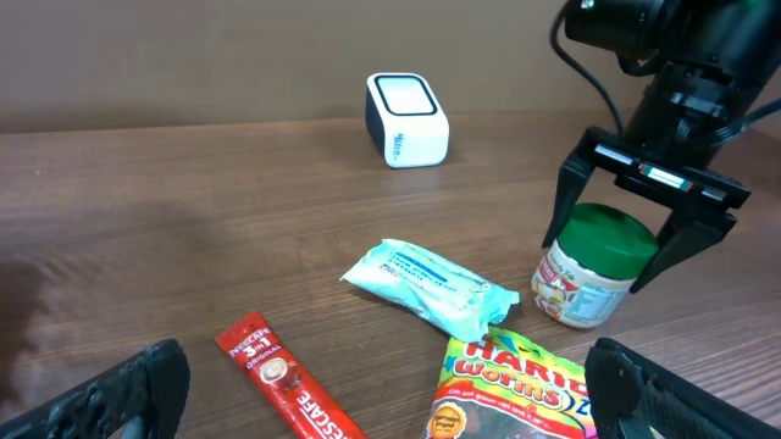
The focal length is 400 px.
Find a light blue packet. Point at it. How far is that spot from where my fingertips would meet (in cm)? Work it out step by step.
Where the fingertips would meet: at (387, 360), depth ≈ 9.5 cm
Light blue packet: at (408, 274), depth ≈ 32.4 cm
Ahead = object depth - fingertip depth = 32.4 - 9.5 = 22.9 cm
Right of the fingertips ≈ 1.4 cm
Down from the fingertips ≈ 1.1 cm
Straight-line distance = √(ahead² + right² + down²) = √(22.9² + 1.4² + 1.1²) = 23.0 cm
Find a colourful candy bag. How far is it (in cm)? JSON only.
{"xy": [510, 390], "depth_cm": 24.4}
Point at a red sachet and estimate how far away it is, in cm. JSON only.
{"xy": [310, 410], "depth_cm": 23.9}
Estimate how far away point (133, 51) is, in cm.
49.0
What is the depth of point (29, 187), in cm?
40.7
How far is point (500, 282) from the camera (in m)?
0.364
